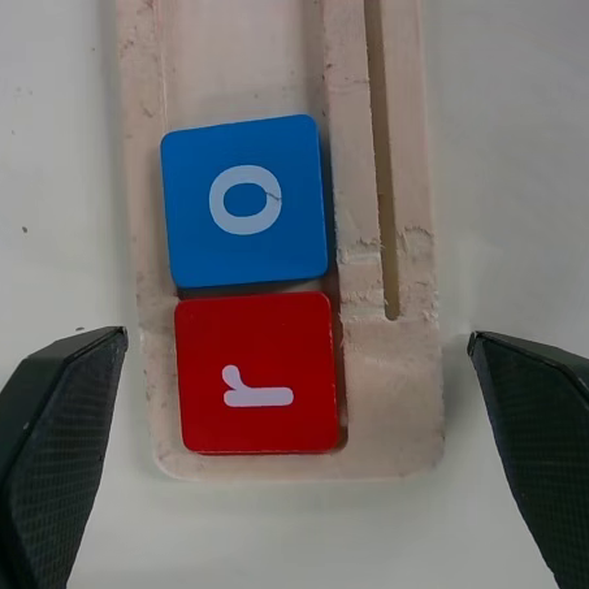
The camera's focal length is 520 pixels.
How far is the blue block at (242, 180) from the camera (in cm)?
10.0
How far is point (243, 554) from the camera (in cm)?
11.8
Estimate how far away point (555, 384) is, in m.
0.075
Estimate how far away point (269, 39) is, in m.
0.105
